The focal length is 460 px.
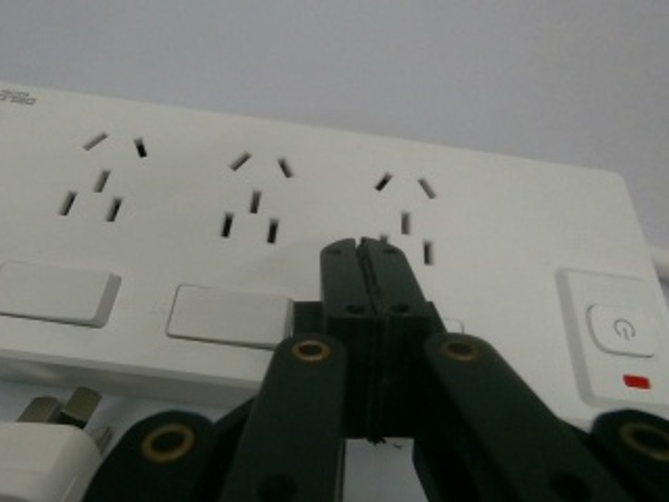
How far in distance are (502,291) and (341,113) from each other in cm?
10.3

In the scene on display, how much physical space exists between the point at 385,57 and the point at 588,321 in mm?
148

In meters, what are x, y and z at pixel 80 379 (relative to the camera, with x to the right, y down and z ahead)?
(-0.064, 0.032, 0.110)

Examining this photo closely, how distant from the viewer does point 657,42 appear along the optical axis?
0.250m

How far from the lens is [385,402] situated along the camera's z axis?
3.18 inches

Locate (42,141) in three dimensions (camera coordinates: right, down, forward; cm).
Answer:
(-8.6, -3.2, 12.9)

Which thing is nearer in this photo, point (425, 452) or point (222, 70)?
point (425, 452)

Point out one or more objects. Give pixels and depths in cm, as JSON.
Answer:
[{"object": "rocker", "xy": [228, 314], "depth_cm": 11.0}, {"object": "power strip", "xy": [182, 224], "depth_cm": 12.2}]

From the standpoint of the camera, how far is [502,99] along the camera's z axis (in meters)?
0.209

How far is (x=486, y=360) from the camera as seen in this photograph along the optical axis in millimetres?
71

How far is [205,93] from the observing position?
18.5 cm

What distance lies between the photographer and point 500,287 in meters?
0.127

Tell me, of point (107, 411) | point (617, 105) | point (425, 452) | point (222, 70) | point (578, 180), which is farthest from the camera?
point (617, 105)

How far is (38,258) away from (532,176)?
5.77 inches

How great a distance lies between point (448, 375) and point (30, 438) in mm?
80

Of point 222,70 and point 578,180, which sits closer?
point 578,180

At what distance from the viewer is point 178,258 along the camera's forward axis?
0.117 m

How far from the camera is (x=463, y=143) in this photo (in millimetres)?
191
